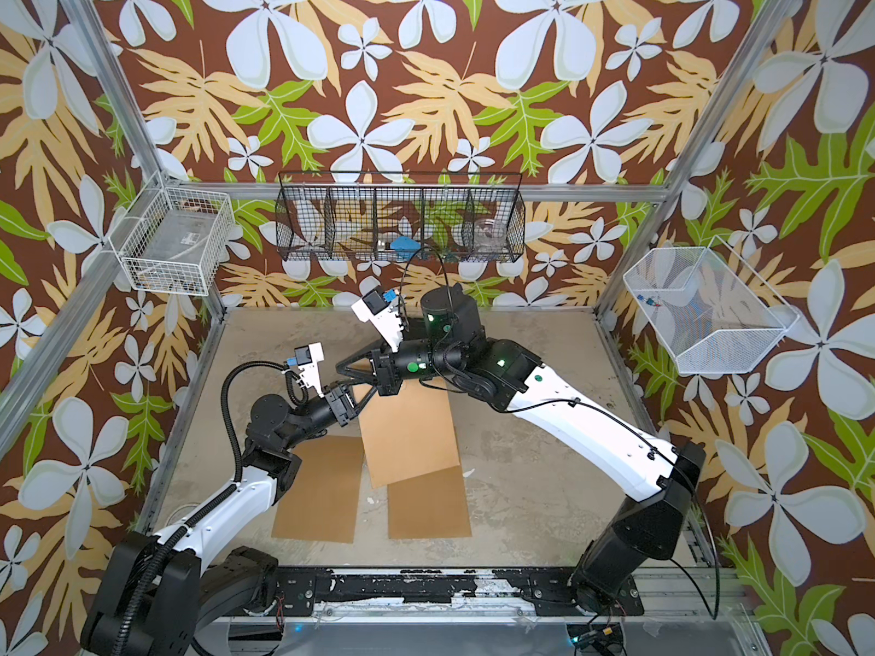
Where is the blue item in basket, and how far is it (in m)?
(407, 248), 0.955 m
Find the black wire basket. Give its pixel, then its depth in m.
(348, 217), 1.018 m
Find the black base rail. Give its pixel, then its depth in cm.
(316, 592), 76.1 cm
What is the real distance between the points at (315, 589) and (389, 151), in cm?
92.1
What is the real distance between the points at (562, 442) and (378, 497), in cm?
49.2
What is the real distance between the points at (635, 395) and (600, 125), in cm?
68.8
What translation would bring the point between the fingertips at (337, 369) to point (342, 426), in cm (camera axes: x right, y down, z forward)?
0.5, 9.3, 2.6
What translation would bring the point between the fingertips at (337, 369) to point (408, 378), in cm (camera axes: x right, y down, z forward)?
10.9, 1.1, -4.8
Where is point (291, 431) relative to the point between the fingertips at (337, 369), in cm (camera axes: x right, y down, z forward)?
-7.1, 9.7, 0.3
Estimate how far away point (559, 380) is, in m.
0.50
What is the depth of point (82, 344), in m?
0.72
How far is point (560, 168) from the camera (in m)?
0.92
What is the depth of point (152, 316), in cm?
93.2
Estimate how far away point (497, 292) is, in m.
1.23
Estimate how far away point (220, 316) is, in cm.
125.5
